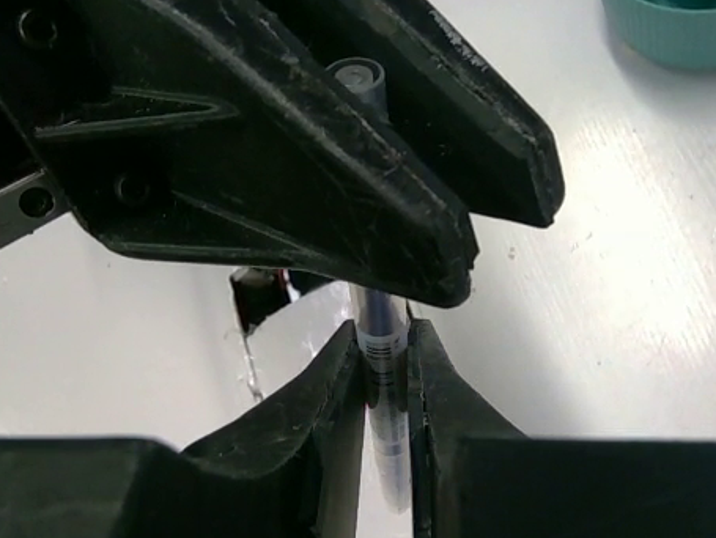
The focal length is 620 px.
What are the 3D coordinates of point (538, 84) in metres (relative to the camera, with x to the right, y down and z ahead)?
(0.142, -0.146, 0.472)

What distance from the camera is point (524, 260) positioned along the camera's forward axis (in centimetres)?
45.2

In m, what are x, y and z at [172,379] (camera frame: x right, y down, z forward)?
(-0.167, 0.100, 0.578)

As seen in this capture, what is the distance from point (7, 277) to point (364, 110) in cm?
73.8

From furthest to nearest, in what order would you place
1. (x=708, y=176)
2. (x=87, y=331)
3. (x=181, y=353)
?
(x=87, y=331) → (x=181, y=353) → (x=708, y=176)

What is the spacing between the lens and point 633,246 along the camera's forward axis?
0.419 metres

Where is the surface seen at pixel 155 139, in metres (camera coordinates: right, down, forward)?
(-0.035, -0.023, 0.109)

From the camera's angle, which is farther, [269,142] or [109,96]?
[109,96]

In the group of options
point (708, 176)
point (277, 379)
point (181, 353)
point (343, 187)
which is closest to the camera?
point (343, 187)

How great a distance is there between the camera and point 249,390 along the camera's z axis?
538mm

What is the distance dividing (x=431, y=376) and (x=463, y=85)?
47mm

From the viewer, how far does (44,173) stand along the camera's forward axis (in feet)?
0.409

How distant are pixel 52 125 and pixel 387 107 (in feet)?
0.192

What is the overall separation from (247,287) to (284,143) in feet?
1.599

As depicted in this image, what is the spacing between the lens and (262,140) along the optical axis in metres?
0.085

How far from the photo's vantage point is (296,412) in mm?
88

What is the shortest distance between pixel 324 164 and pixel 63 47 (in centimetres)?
5.8

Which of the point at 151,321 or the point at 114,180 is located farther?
the point at 151,321

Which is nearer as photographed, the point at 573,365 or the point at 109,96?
the point at 109,96

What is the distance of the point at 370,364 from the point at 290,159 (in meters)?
0.042

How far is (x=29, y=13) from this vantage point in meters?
0.102

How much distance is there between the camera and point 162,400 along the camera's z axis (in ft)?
1.897

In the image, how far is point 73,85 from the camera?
0.109 m
